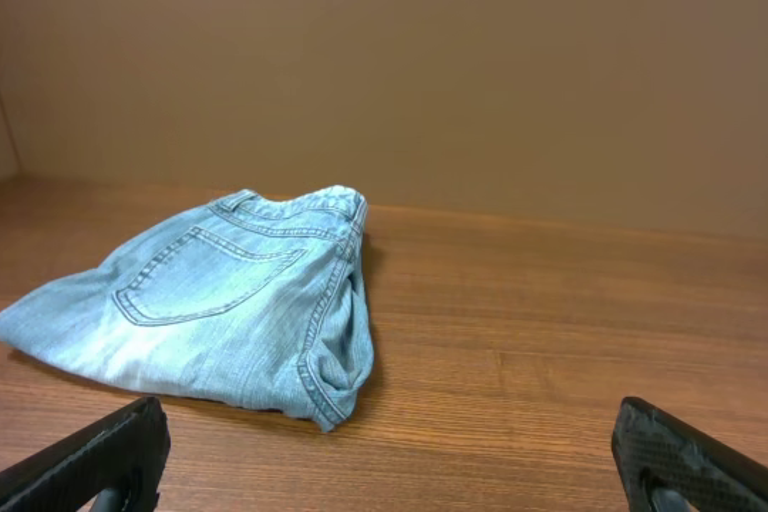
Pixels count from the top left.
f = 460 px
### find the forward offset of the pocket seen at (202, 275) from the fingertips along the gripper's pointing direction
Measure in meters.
0.277

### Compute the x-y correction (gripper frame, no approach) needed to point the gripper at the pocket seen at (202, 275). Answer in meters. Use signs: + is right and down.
-0.165, 0.116

